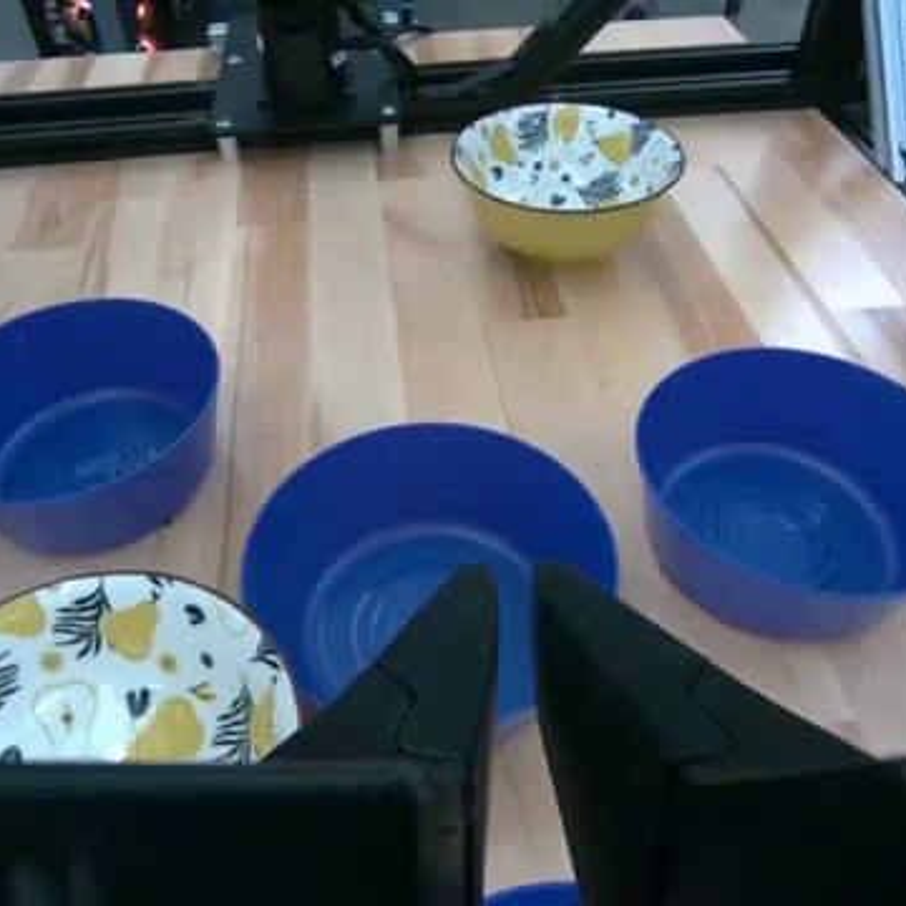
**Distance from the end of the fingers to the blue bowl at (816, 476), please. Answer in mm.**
283 mm

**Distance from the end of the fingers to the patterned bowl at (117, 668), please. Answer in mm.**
201 mm

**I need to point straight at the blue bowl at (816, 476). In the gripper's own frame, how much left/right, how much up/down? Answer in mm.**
149 mm right and 70 mm down

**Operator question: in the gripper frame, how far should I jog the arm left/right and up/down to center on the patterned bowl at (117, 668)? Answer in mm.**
117 mm left and 99 mm down

